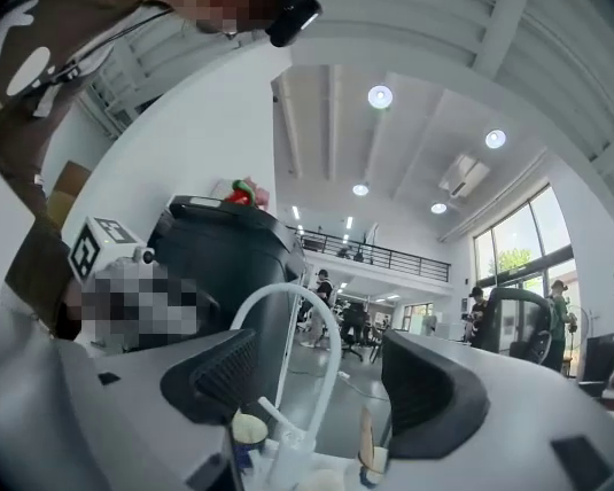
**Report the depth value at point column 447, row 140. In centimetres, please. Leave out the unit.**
351.7

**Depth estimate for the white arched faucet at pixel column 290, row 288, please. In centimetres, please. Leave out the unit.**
29.3

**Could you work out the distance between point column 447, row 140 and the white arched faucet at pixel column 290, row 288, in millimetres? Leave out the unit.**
5867

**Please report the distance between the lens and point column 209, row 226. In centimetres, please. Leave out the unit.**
52.2

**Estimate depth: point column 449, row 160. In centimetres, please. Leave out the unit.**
396.5

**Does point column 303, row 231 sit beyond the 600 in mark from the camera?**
no

